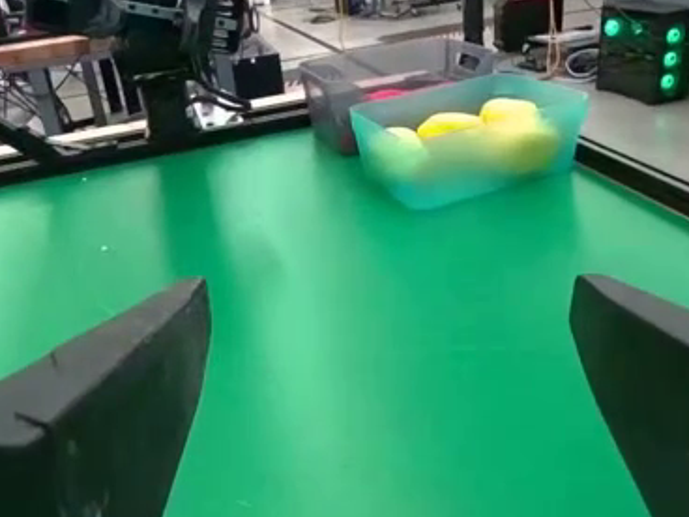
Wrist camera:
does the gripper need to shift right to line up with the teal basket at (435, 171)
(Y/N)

Y

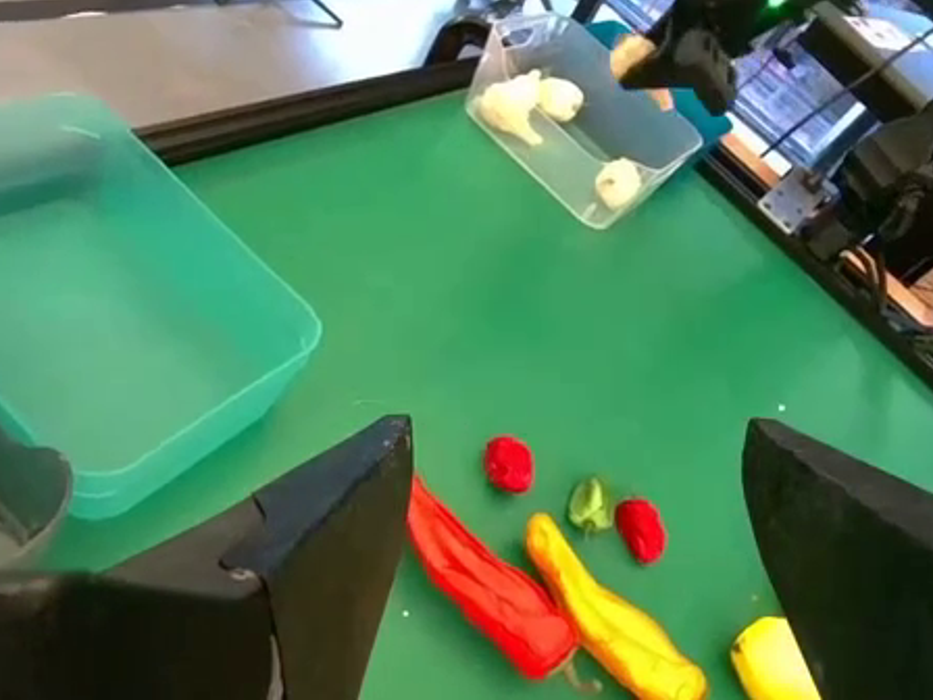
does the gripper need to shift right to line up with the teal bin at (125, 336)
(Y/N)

N

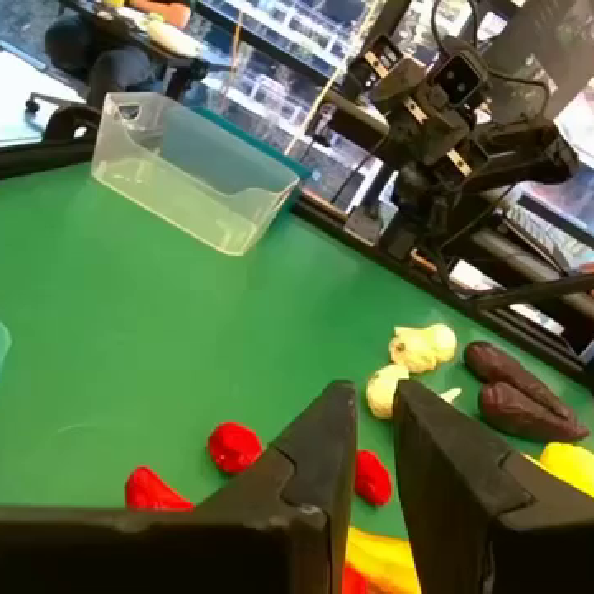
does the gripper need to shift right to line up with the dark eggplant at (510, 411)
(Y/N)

Y

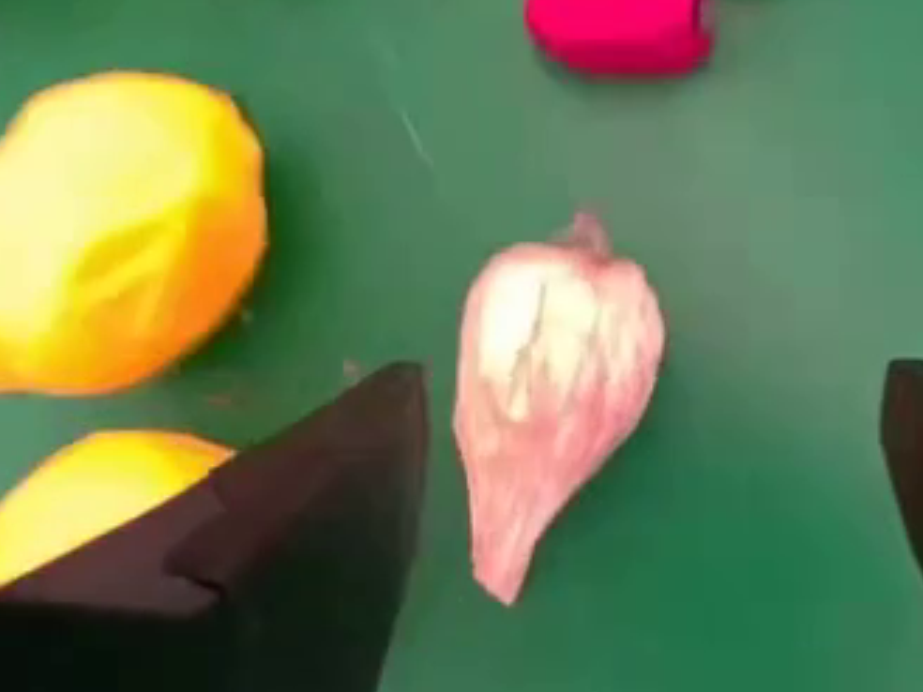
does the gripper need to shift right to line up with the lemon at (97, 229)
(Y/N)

N

